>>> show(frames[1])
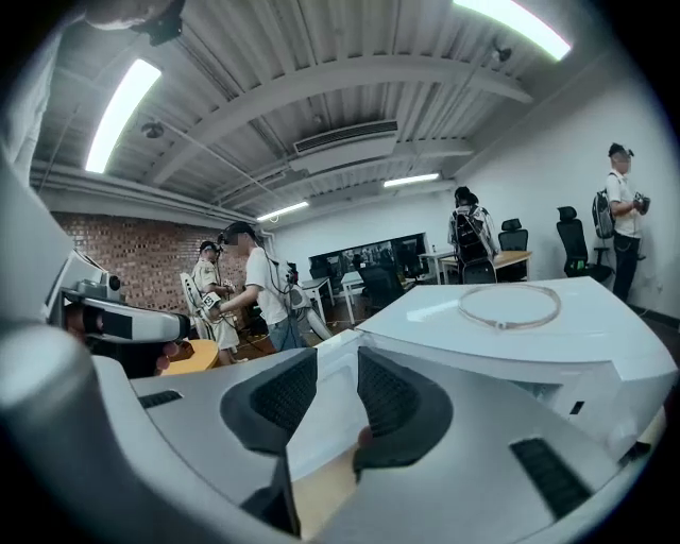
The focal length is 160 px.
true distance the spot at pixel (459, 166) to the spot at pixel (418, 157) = 1.2 m
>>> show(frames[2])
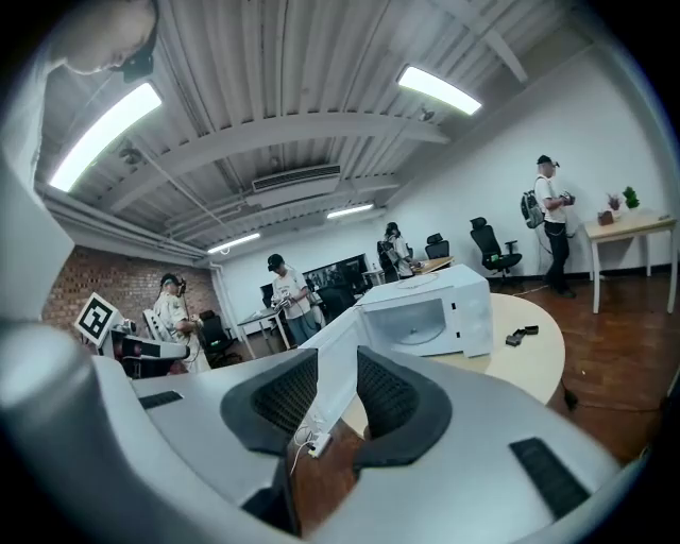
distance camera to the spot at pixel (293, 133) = 1.3 m
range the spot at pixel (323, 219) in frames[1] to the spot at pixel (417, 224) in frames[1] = 2.5 m
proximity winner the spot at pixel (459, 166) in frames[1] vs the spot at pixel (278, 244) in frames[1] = the spot at pixel (459, 166) in frames[1]
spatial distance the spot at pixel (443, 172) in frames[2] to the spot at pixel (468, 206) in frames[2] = 0.9 m
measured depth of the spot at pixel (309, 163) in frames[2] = 2.3 m
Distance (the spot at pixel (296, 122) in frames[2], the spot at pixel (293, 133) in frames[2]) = 0.1 m
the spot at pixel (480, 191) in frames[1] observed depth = 2.3 m
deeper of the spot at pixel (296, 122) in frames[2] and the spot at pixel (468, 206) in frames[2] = the spot at pixel (468, 206) in frames[2]
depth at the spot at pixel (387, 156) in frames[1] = 2.4 m
